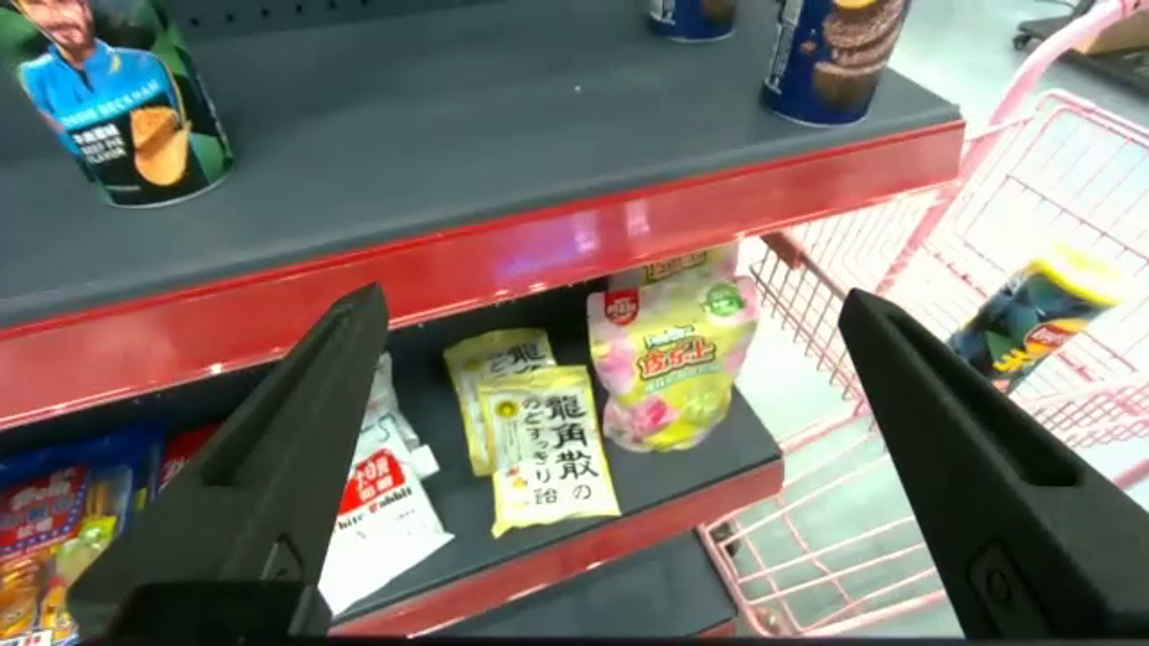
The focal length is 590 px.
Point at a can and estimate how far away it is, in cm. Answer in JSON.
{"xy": [94, 52], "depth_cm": 24.3}
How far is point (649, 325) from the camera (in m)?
0.584
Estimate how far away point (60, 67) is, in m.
0.244
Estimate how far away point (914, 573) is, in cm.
108.6
